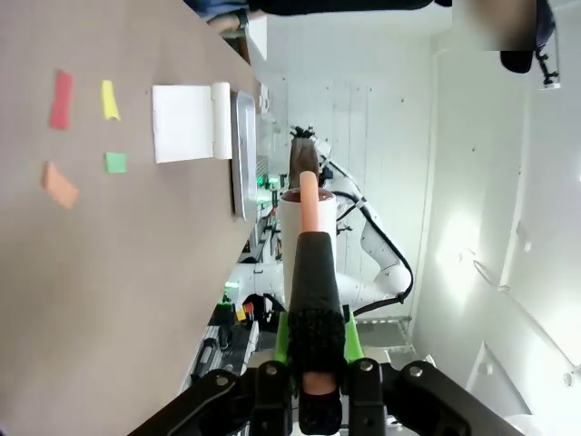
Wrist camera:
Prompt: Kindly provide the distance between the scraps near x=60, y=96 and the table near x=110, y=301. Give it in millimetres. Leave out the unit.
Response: 201

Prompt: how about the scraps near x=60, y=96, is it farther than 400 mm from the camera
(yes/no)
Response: No

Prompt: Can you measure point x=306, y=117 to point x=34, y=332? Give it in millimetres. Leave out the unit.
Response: 3839

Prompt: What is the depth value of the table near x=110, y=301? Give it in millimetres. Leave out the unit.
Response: 294

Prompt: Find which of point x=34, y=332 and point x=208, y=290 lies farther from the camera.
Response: point x=208, y=290

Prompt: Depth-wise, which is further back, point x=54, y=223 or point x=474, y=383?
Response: point x=474, y=383

